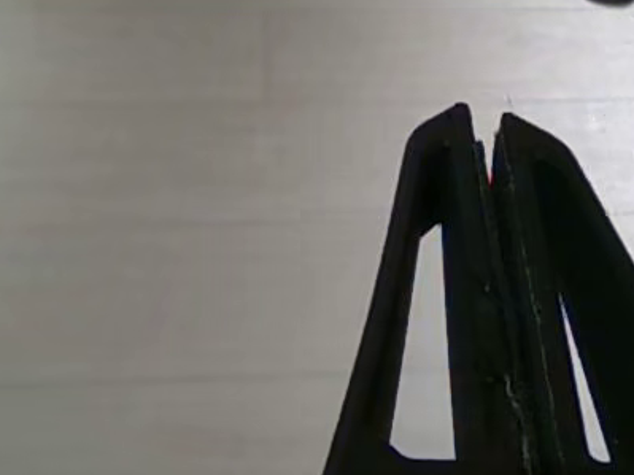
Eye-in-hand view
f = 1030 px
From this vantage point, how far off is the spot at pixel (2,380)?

91.5 centimeters

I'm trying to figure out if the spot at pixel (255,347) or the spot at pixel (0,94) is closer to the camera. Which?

the spot at pixel (255,347)

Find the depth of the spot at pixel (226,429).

87.9 centimeters

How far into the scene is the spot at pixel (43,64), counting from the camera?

124.2 centimeters

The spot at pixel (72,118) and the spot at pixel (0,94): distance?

9.9 centimeters

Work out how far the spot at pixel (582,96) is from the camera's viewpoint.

120.3 centimeters

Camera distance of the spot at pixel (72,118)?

116.8 centimeters

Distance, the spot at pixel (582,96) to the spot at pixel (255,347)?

53.1 centimeters

